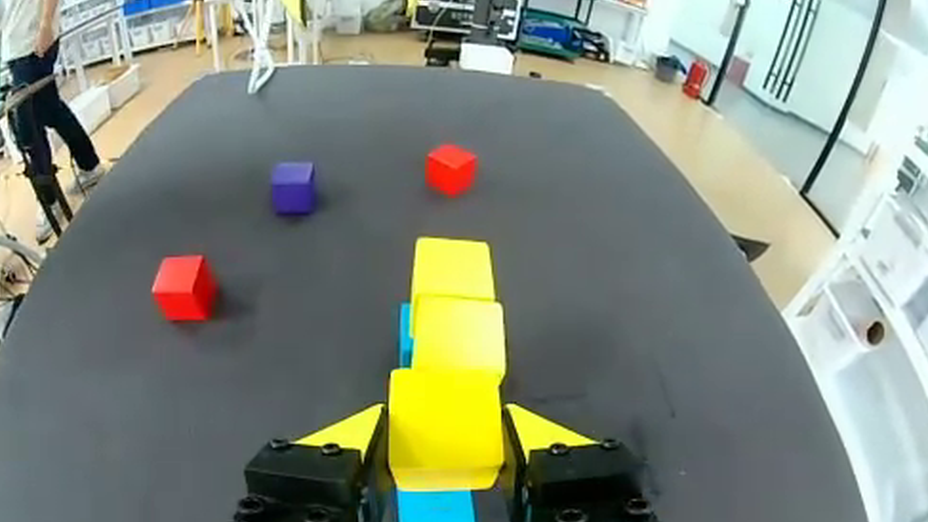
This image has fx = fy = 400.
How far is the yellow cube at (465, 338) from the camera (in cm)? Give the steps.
Real span: about 3.0 cm
Endpoints: (414, 333), (503, 342)
Apparent span = sqrt((503 - 414)^2 + (342 - 333)^2) = 89 px
Depth = focal length * real span / apparent span = 400 * 3.0 / 89 = 13.5 cm
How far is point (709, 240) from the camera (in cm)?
35.2
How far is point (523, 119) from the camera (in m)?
0.47
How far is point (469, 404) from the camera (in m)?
0.10
